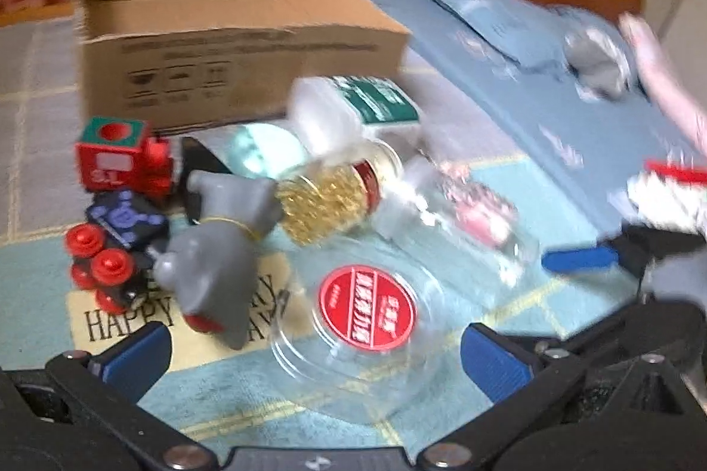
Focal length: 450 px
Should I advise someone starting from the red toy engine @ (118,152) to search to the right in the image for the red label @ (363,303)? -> yes
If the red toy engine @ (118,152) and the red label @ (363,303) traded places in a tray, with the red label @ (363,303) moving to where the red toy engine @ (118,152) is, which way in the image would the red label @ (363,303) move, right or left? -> left
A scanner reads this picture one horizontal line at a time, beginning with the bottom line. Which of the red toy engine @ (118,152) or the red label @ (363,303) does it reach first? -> the red label
